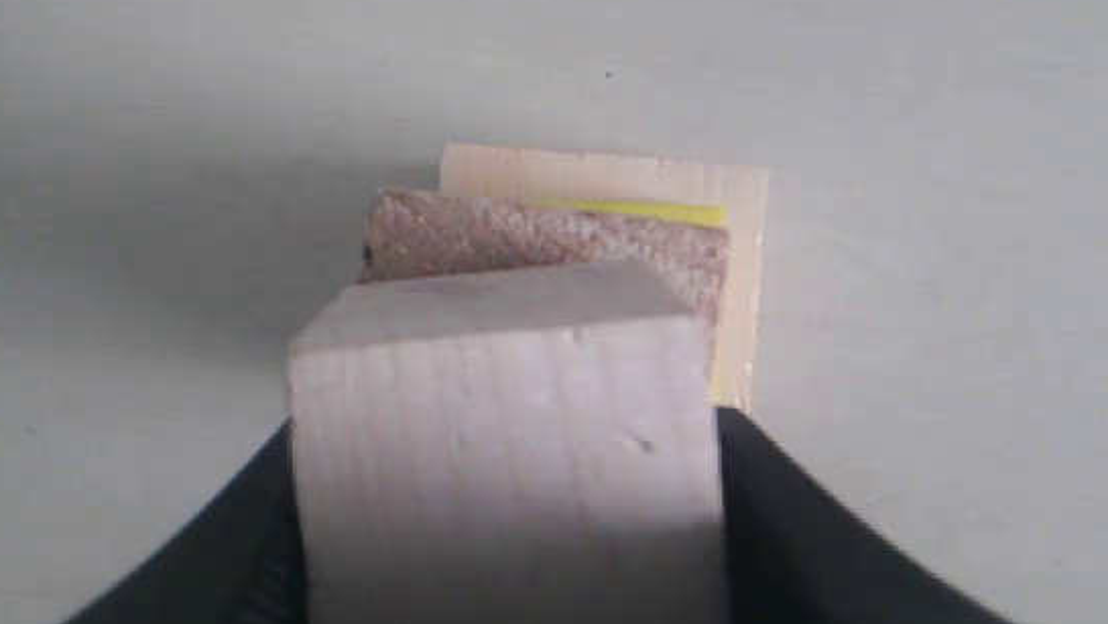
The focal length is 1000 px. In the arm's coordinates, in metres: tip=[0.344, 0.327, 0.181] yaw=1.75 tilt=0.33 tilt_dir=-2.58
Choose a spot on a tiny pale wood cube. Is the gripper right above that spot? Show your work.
Tiny pale wood cube: pixel (505, 458)
Where the gripper would land: (517, 490)
Offset right in the image ≈ 0.001 m
Offset up in the image ≈ 0.013 m
Image right, in the arm's axes = (cos(yaw), sin(yaw)) = (cos(1.75), sin(1.75)) = (-0.178, 0.984)
Image up, in the arm's axes = (-sin(yaw), cos(yaw)) = (-0.984, -0.178)
Move = offset right × image right + offset up × image up = 0.001 × (-0.178, 0.984) + 0.013 × (-0.984, -0.178) = (-0.013, -0.001) m
Goal = tip + move = (0.344, 0.327) + (-0.013, -0.001) = (0.331, 0.326) m
Length of the move = √((-0.013)² + (-0.001)²) = 0.013 m
Lined up (within 0.02 m)? 0.013 < 0.02, so yes
